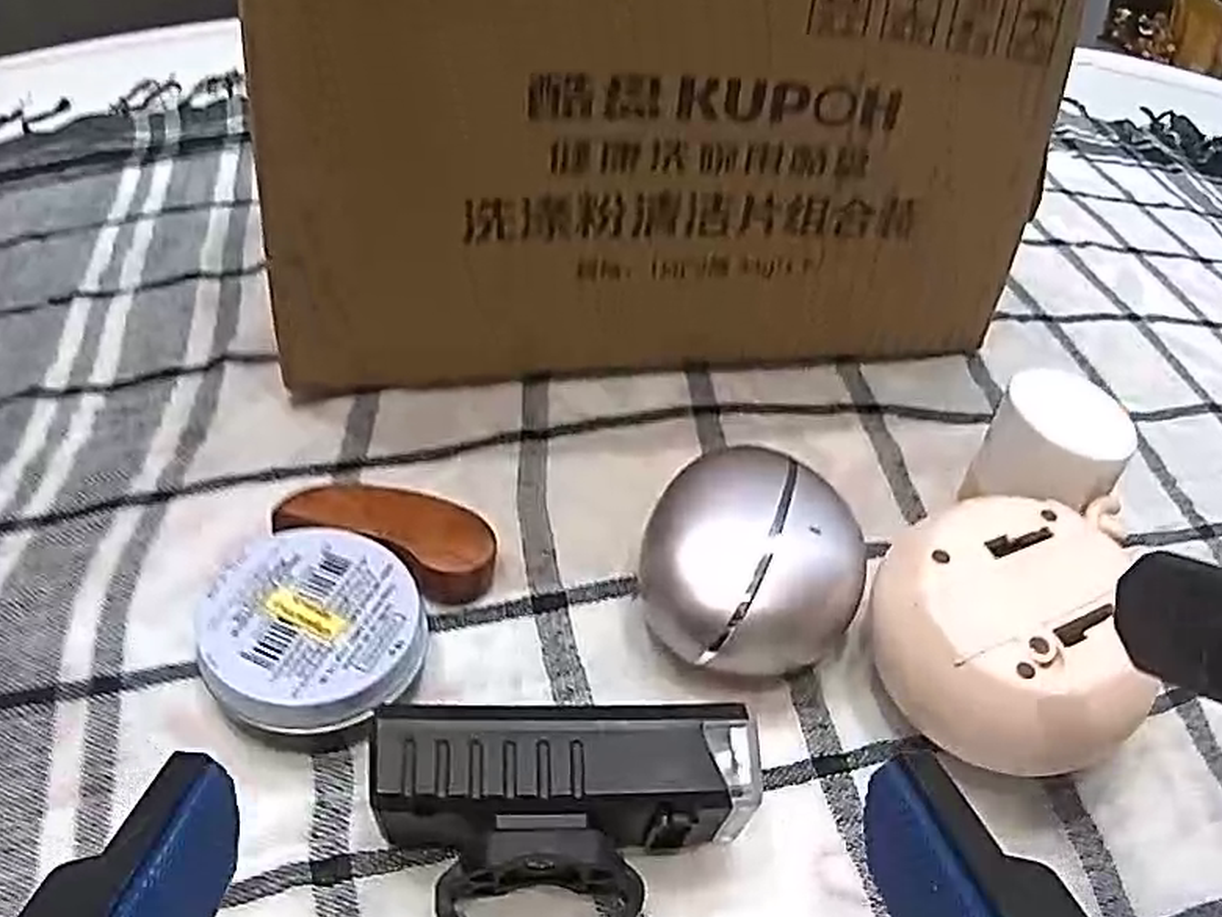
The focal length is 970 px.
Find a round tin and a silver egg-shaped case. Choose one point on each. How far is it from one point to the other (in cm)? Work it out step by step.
Round tin: at (312, 630), depth ≈ 19.3 cm
Silver egg-shaped case: at (751, 583), depth ≈ 19.7 cm
Difference in the image plane ≈ 9.1 cm
Depth difference = 19.7 - 19.3 = 0.4 cm
Distance = √(difference in the image plane² + depth difference²) = √(9.1² + 0.4²) = 9.1 cm
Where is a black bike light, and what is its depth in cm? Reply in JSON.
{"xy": [563, 776], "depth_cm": 16.3}
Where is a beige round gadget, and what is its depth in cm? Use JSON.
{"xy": [1003, 635], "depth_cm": 18.1}
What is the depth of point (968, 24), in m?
0.218
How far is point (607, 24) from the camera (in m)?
0.207
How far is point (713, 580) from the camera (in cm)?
19.9
